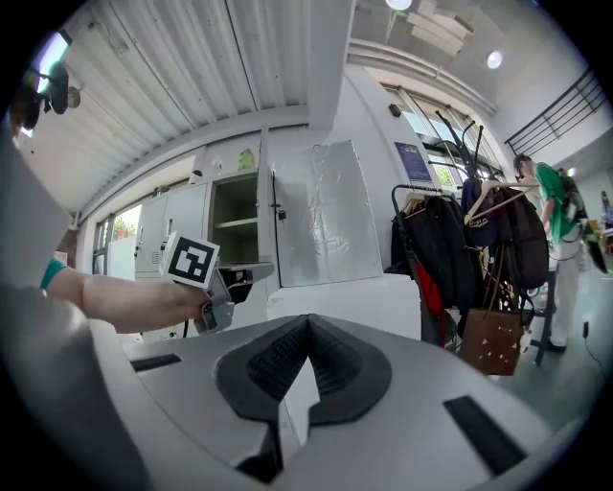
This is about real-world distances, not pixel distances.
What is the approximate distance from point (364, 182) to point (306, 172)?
276mm

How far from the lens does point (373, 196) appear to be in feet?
3.481

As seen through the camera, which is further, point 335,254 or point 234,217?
point 234,217

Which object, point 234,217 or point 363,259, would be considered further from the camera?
point 234,217

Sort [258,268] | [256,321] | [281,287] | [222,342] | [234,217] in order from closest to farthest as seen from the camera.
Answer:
[222,342], [258,268], [256,321], [281,287], [234,217]

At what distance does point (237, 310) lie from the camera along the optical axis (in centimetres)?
51.3

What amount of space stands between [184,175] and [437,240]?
8.197ft

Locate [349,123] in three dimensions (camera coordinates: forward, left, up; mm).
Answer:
(1203, -430, 1261)

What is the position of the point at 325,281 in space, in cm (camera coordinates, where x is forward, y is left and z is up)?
(57.8, -7.2, -14.8)

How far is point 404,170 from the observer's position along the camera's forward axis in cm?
109.8

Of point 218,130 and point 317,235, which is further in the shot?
point 218,130

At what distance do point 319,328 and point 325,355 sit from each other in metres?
0.019

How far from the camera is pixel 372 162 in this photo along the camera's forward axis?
3.662 feet

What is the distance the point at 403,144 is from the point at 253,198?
1560mm

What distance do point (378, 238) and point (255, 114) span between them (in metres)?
1.613

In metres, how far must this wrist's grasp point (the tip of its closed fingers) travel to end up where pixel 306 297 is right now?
0.319

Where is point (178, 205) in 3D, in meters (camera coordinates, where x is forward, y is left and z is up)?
(0.589, 0.667, 0.205)

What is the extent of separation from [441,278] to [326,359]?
86.8 cm

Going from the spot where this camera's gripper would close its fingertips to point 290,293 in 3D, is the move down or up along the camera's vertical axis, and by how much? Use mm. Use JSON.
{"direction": "down", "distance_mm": 106}

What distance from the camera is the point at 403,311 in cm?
39.1

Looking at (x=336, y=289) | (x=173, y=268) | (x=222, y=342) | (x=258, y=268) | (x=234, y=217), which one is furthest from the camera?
(x=234, y=217)

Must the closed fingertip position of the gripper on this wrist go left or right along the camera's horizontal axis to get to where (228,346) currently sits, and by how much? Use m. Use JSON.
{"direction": "left", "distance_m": 0.033}

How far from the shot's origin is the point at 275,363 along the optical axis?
2.73 inches

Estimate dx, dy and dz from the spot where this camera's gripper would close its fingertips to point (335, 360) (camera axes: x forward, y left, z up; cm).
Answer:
(-3.4, -2.4, -1.6)

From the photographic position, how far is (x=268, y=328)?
84mm

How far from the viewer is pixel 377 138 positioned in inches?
45.90

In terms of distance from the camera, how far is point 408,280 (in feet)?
1.339
